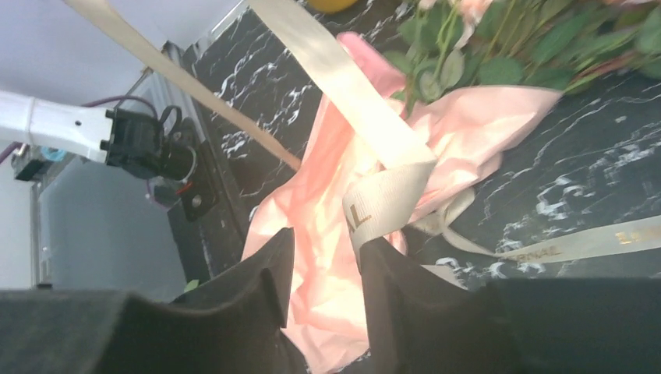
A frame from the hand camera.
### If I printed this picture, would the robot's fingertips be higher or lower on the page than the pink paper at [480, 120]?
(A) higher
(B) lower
(B)

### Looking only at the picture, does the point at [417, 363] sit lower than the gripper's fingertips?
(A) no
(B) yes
(B)

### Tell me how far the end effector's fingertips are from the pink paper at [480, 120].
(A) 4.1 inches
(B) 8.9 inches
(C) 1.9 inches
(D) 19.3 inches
(B)

